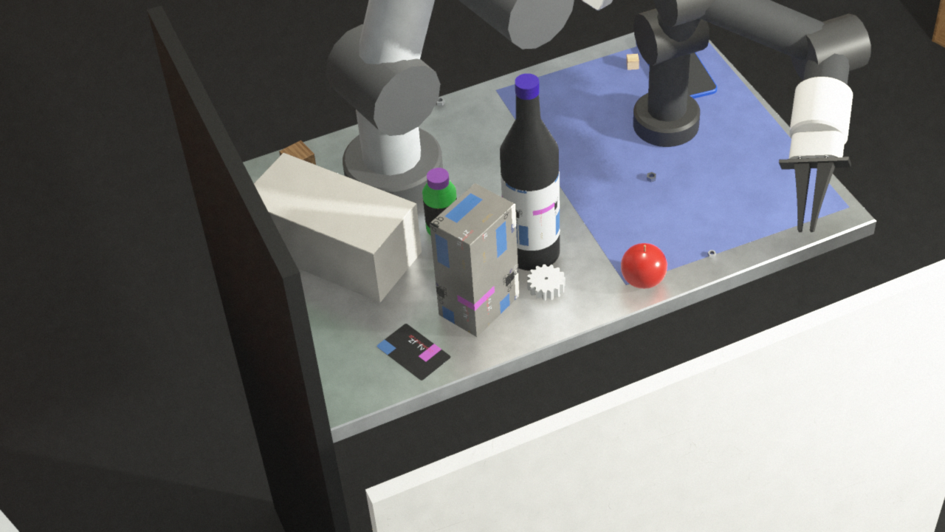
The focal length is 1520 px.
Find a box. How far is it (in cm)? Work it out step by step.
Position in the image: (475, 258)
Edges: (471, 186), (477, 335)
Size in the image = √((477 - 471)² + (335 - 186)²) = 149 px
True size ≈ 19.8 cm
Depth = focal length · true size / size in the image = 1520 · 19.8 / 149 = 202.0 cm
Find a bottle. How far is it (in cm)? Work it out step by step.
Position in the image: (531, 179)
Edges: (501, 172), (558, 171)
Size in the image = √((558 - 501)² + (172 - 171)²) = 57 px
True size ≈ 7.4 cm
Depth = focal length · true size / size in the image = 1520 · 7.4 / 57 = 197.3 cm
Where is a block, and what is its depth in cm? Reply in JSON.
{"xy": [632, 61], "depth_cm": 232.4}
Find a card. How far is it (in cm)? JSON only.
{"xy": [413, 352], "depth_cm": 197.0}
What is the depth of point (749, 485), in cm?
192.9
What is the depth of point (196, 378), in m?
3.077
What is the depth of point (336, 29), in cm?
383.6
